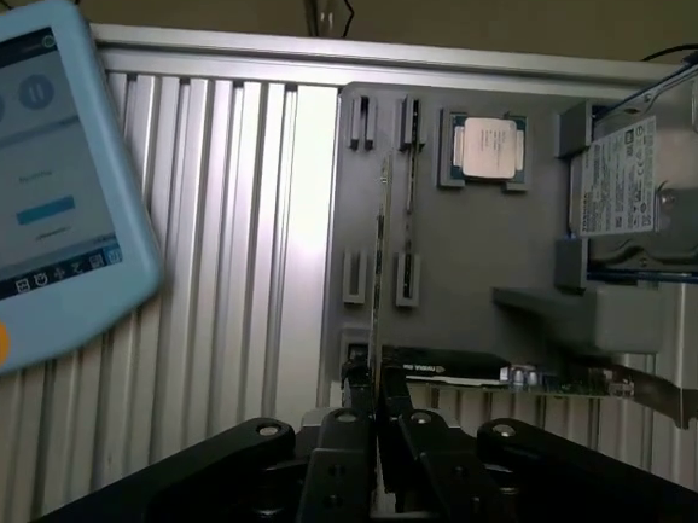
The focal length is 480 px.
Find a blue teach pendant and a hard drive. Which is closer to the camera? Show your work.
Blue teach pendant: pixel (19, 184), depth: about 31.0 cm
Hard drive: pixel (632, 179), depth: about 26.4 cm
Depths: 26.4 < 31.0
Closer to the camera: hard drive
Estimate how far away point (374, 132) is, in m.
0.343
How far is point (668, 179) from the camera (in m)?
0.234
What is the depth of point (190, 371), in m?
0.341
